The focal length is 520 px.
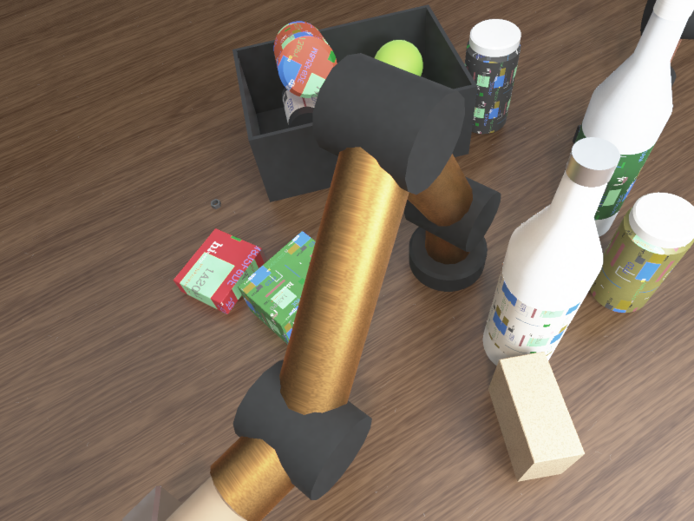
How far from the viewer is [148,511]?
0.399 metres

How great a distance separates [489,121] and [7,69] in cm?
92.0

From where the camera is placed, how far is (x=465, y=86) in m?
0.663

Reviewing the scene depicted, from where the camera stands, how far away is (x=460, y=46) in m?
0.901

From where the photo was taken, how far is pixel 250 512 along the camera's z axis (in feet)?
1.204

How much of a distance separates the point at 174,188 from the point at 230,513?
0.534 m

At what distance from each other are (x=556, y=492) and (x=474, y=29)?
560 millimetres

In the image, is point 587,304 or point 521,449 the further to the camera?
point 587,304

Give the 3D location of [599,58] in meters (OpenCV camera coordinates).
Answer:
(0.415, -0.331, 0.847)

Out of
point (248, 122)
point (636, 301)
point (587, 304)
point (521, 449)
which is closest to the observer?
point (521, 449)

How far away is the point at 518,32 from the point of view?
668 mm

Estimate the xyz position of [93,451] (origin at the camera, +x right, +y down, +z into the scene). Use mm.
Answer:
(-281, 211, 571)

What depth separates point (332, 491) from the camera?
20.62 inches

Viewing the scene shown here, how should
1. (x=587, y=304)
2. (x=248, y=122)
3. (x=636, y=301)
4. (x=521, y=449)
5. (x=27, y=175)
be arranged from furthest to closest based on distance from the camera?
(x=27, y=175), (x=248, y=122), (x=587, y=304), (x=636, y=301), (x=521, y=449)

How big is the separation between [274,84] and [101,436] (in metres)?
0.555

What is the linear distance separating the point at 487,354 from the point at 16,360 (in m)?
0.575

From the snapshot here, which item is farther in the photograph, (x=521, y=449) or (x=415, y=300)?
(x=415, y=300)

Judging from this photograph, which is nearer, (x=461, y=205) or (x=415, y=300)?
(x=461, y=205)

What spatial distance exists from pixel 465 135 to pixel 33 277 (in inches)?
24.94

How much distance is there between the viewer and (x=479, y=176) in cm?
73.4

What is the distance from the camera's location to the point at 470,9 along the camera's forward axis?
95.8cm

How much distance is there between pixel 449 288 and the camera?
0.626m

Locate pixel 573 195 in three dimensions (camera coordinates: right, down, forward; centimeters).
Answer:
(15.9, -4.5, 36.0)
